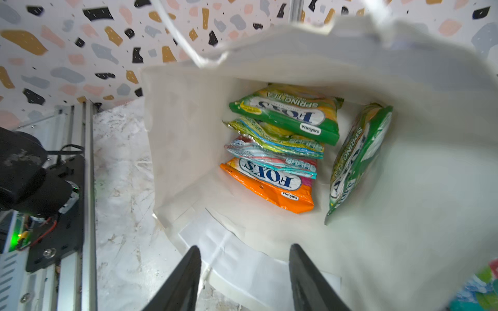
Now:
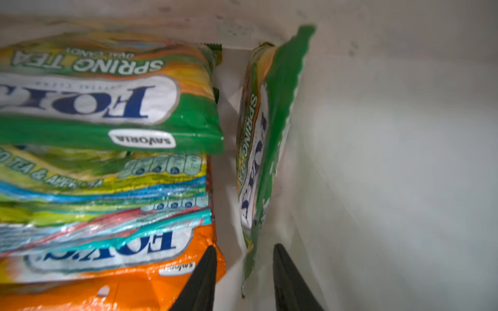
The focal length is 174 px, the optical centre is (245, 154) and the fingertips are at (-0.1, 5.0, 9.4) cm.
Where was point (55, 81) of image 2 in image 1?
[279, 104]
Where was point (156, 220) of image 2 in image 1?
[291, 167]
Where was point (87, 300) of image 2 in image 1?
[255, 186]
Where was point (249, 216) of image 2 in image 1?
[339, 188]
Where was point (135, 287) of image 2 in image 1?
[271, 192]
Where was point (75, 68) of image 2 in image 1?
[285, 101]
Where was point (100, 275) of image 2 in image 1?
[260, 181]
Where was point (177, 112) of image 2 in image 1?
[323, 123]
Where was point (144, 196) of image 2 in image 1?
[299, 151]
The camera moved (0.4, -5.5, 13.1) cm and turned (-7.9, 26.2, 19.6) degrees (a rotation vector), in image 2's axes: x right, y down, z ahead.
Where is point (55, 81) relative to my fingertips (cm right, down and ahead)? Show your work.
Match in image 1: (279, 104)
Lens distortion: small
Corrected for the turn = (279, 104) rotated by (7.9, -26.2, -19.6) degrees = (174, 79)
Disparity in x = 174 - 55 = 119 px
Pixels from centre = 174 - 245 = -71 px
Depth = (focal length * move right - pixels from centre * move ahead) / disparity = (174 * 0.4 - (-71) * 13.1) / 119 = (69.6 - (-930.1)) / 119 = 999.7 / 119 = 8.4 cm
Right of the camera: about -9.2 cm
Down from the camera: about -3.3 cm
From the fingertips = (right, down, depth) - fingertips = (-9.2, -3.3, 8.4) - (-0.1, 5.0, 9.4) = (-9.1, -8.3, -1.0) cm
If I closed now, would that point be between the fingertips? no
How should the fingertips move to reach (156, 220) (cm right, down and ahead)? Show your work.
Match in image 1: (291, 167)
Lens distortion: small
Corrected for the turn = (291, 167) rotated by (7.9, -26.2, -19.6) degrees = (209, 141)
Disparity in y = 141 - 220 = -79 px
Pixels from centre = 141 - 154 = -13 px
Depth = (focal length * move down - pixels from centre * move ahead) / disparity = (174 * (-5.5) - (-13) * 13.1) / (-79) = (-957 - (-170.3)) / (-79) = -786.7 / (-79) = 10.0 cm
Right of the camera: about -5.1 cm
Down from the camera: about 3.5 cm
From the fingertips = (right, down, depth) - fingertips = (-5.1, 3.5, 10.0) - (-0.1, 5.0, 9.4) = (-5.0, -1.5, 0.6) cm
If I closed now, would that point be between the fingertips? maybe
